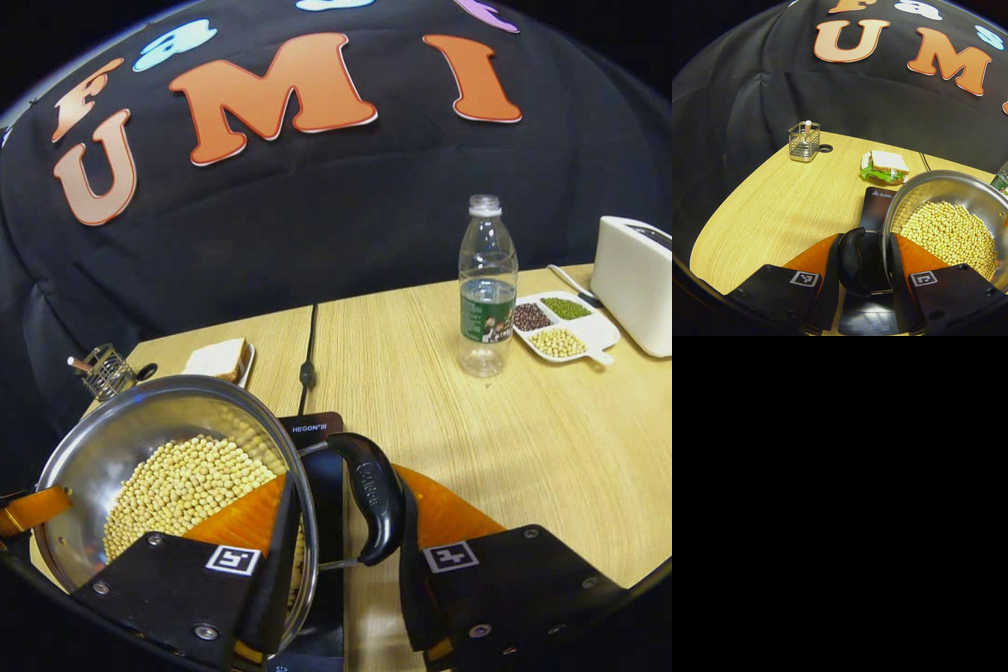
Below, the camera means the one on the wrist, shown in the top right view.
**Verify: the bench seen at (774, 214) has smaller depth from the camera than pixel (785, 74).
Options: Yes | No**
Yes

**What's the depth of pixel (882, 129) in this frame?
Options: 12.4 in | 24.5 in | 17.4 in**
24.5 in

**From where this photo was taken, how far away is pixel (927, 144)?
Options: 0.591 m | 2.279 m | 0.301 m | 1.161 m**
0.591 m

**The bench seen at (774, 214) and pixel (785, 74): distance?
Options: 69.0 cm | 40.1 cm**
69.0 cm

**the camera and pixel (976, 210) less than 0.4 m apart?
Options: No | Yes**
Yes

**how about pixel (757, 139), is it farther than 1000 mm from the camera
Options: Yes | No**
No

